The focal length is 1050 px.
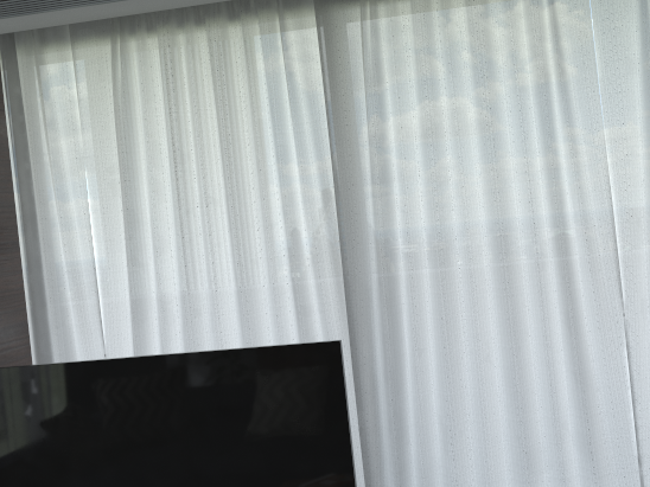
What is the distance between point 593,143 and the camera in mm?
4012

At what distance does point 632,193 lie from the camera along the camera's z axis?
400 centimetres

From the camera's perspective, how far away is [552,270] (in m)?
4.12

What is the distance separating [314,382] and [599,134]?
1713 millimetres

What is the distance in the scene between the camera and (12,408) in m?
3.21

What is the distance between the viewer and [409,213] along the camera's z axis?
4.21 meters

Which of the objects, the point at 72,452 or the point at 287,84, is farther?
the point at 287,84

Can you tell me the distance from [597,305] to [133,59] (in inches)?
86.9

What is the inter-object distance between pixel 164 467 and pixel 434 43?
2.02 meters

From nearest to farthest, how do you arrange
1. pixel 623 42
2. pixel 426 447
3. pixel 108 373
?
pixel 108 373
pixel 623 42
pixel 426 447

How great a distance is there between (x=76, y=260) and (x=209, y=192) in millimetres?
679

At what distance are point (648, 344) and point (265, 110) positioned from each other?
183 centimetres

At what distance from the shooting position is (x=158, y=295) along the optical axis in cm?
453

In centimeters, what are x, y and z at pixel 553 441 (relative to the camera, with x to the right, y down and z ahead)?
(90, 78, 412)

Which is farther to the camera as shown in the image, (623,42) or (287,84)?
(287,84)

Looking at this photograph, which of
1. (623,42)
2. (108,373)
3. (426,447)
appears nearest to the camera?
(108,373)

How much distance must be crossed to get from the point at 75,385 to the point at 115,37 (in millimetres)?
1884

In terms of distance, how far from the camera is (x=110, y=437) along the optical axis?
10.3ft

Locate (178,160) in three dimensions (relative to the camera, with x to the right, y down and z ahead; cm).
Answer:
(-61, -35, 445)

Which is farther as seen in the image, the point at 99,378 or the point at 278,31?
the point at 278,31

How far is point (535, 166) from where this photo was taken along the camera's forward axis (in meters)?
4.10

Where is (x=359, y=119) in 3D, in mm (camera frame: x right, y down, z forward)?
(144, -511, 4279)

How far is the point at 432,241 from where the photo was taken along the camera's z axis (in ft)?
13.7
